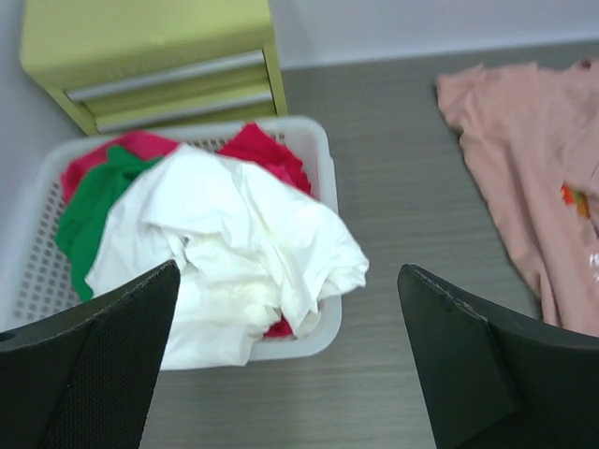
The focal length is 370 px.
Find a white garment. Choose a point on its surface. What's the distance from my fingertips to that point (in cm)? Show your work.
Where the fingertips would meet: pixel (292, 271), depth ~ 14.9 cm
White garment: pixel (258, 252), depth ~ 33.2 cm
Ahead = object depth - fingertip depth = 33.2 - 14.9 = 18.3 cm
Right of the fingertips ~ -3.4 cm
Down from the fingertips ~ 0.5 cm
Total distance = sqrt(ahead**2 + right**2 + down**2) = sqrt(18.3**2 + (-3.4)**2 + 0.5**2) = 18.6 cm
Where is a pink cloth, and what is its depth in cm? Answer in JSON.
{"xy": [527, 119], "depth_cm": 49.1}
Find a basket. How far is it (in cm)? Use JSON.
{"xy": [38, 290], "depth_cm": 39.8}
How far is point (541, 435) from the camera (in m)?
0.071
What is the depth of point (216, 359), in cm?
29.2
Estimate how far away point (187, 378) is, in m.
0.414
